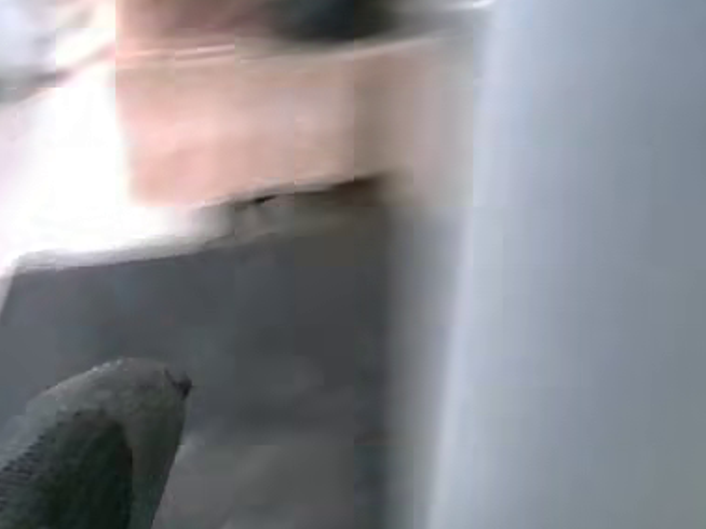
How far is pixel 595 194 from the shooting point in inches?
2.44

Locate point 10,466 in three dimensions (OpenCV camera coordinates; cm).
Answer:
(-2.9, 1.7, 6.4)

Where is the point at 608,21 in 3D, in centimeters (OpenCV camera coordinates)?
(1.9, -1.8, 5.7)

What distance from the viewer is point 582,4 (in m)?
0.057

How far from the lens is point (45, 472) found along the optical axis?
6.6 centimetres

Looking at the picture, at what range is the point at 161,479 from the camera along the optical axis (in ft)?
0.278

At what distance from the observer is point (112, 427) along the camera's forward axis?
73 millimetres

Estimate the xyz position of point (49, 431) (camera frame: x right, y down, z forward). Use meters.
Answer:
(-0.027, 0.015, 0.068)

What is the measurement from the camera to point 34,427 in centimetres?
7.0

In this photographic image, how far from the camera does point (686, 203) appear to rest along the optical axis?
60 millimetres

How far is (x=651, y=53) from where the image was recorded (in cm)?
5.7

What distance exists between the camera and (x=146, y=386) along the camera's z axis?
0.260ft
